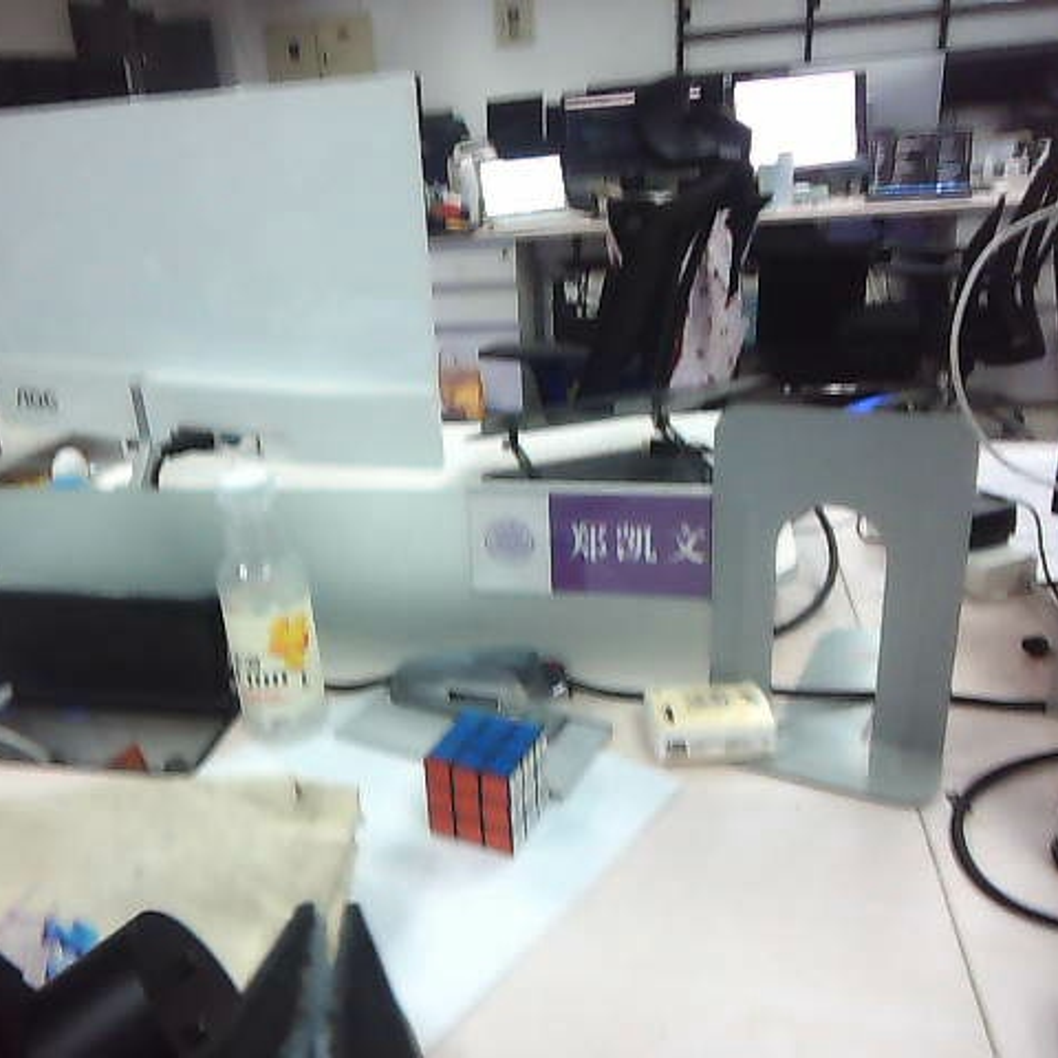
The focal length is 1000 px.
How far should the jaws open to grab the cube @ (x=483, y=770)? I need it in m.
I'd put it at 0.083 m.
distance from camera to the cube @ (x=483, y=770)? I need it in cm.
The cube @ (x=483, y=770) sits about 59.9 cm away.
